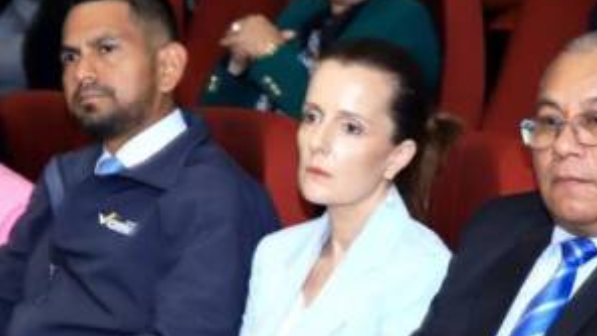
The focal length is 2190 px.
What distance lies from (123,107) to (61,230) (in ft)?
0.67

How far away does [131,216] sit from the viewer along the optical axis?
10.2 feet

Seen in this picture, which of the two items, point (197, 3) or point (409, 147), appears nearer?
point (409, 147)

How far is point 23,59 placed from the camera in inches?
170

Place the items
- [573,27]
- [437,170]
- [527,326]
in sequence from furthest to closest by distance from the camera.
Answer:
[573,27], [437,170], [527,326]

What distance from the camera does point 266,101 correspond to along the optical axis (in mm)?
3966

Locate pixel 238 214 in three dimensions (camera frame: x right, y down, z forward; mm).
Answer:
(-83, 63, 2998)

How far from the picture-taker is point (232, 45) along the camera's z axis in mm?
3884

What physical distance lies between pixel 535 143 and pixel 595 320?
0.23 m

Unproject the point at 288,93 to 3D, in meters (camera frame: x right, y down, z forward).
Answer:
(-0.02, -0.13, 3.80)

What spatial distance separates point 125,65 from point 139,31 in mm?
68

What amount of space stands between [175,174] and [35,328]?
32 cm

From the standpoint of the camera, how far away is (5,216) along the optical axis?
11.5 ft

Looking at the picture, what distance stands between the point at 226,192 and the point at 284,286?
23 centimetres

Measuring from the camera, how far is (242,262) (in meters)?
2.99

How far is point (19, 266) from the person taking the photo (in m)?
3.36

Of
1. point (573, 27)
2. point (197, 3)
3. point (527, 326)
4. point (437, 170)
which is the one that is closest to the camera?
point (527, 326)

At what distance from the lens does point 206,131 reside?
3136 mm

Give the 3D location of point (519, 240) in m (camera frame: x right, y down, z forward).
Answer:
(0.26, 0.09, 2.57)

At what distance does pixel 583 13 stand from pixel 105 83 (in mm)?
948

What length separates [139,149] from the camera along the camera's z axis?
10.3 ft

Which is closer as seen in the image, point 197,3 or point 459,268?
point 459,268

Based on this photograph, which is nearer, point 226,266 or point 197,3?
point 226,266
